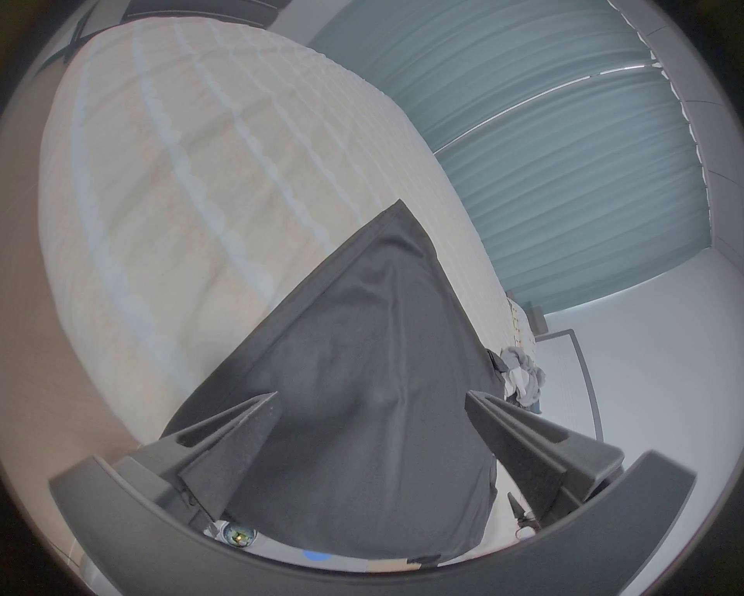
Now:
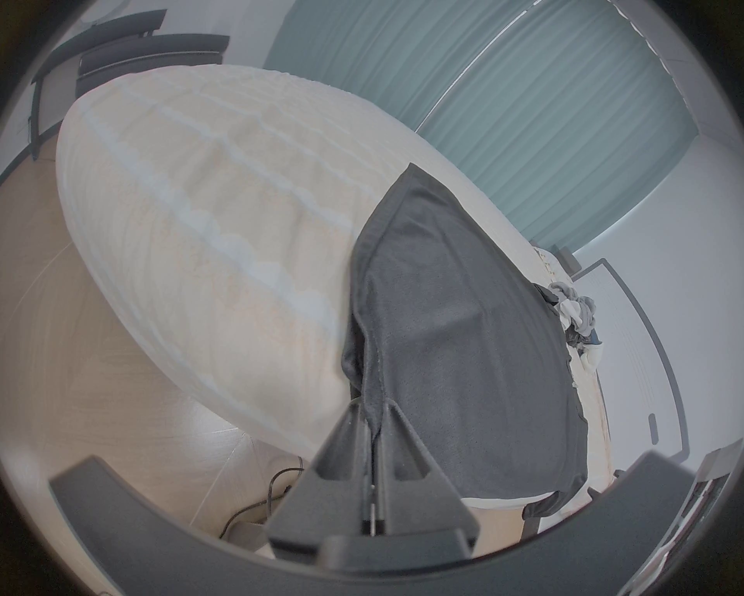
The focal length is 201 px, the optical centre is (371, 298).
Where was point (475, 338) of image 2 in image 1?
[378, 425]
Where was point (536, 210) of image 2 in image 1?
[524, 264]
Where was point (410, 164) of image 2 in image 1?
[399, 201]
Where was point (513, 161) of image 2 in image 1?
[518, 212]
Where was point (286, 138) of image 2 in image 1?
[255, 149]
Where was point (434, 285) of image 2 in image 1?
[350, 368]
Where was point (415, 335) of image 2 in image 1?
[303, 424]
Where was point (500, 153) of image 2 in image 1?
[508, 200]
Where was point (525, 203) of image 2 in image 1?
[515, 254]
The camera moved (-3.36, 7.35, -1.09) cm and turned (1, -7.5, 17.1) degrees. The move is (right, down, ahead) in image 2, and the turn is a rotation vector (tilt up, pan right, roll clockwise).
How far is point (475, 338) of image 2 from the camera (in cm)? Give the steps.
Match in image 1: (378, 425)
Lens distortion: too large to triangulate
Depth ~ 17.2 cm
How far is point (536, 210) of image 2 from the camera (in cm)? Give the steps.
Match in image 1: (524, 264)
Lens distortion: too large to triangulate
Depth ~ 128.3 cm
